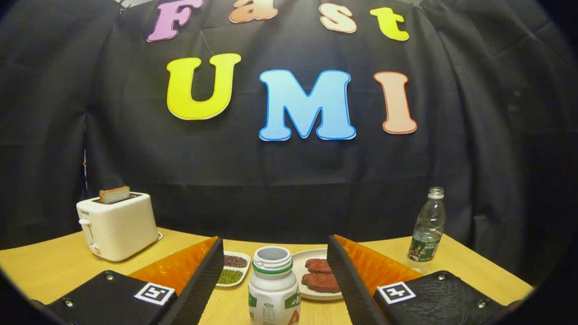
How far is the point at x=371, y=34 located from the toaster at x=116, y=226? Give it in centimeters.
122.9 cm
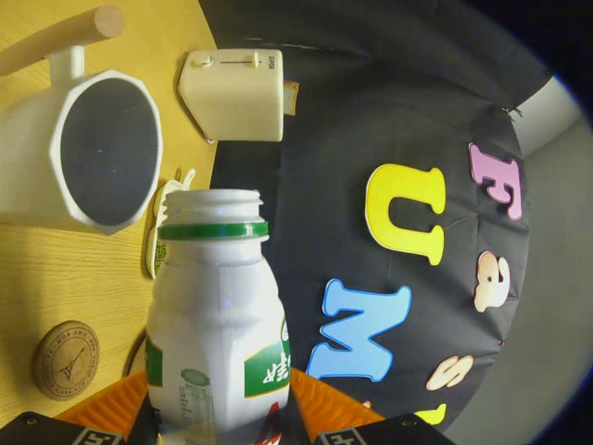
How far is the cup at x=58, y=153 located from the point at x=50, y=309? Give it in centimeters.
17.8 cm
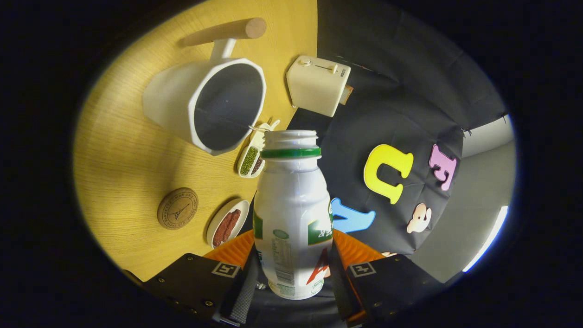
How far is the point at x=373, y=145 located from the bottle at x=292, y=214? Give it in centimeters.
80.7 cm
